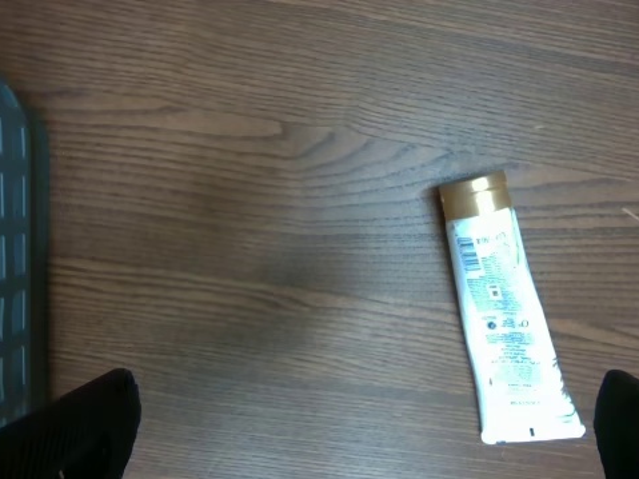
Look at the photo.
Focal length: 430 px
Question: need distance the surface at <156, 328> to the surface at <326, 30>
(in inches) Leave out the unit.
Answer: 10.2

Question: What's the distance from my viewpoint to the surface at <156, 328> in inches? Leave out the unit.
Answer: 13.4

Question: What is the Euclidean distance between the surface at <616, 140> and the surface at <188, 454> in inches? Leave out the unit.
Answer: 16.6

